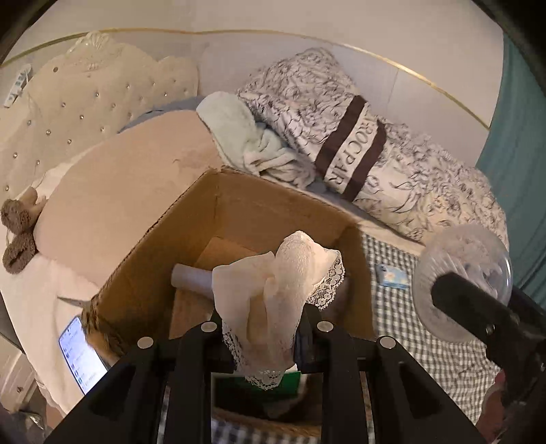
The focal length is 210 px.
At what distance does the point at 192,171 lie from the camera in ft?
1.339

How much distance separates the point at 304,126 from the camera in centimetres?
46.4

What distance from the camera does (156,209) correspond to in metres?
0.326

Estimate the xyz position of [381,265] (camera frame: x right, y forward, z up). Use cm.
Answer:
(24.8, 39.7, -6.8)

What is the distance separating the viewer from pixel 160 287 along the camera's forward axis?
22.9 cm

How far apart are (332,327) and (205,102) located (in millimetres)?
670

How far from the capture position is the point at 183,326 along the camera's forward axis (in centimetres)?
22.8

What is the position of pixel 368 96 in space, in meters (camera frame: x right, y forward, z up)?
(0.586, 0.901, 0.781)

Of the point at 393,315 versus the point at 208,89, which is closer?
the point at 393,315

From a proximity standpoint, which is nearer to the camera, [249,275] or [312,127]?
[249,275]

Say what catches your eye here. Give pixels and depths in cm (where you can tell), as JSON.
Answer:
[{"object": "green packet", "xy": [291, 385]}, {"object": "patterned pillow", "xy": [341, 113], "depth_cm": 45.3}, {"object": "small blue packet", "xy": [392, 277], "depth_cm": 37.4}, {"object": "lit phone", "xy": [82, 355]}, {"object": "white tube", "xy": [191, 278], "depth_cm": 24.4}, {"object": "beige cushion", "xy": [119, 191], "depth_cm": 30.8}]

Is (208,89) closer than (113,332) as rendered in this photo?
No

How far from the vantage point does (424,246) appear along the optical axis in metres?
0.510

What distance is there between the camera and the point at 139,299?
7.18 inches

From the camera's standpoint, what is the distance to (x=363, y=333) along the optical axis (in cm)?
17.0

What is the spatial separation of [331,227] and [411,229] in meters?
0.356

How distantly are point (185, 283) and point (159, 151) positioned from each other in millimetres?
316

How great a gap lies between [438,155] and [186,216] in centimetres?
85.4
